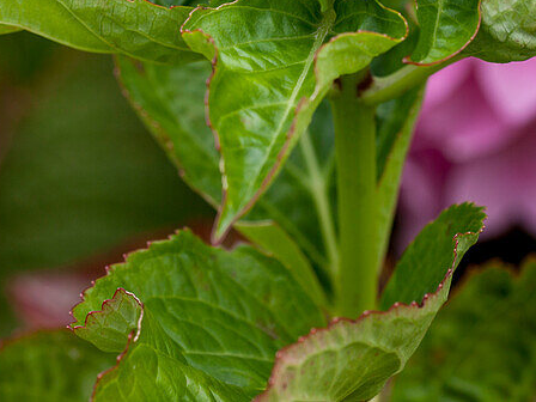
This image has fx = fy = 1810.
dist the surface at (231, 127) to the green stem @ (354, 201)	4.0 cm
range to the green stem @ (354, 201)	24.1 cm
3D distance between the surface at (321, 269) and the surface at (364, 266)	1.9 cm
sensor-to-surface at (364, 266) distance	24.5 cm
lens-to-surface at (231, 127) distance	20.5 cm
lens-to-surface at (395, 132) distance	25.1 cm
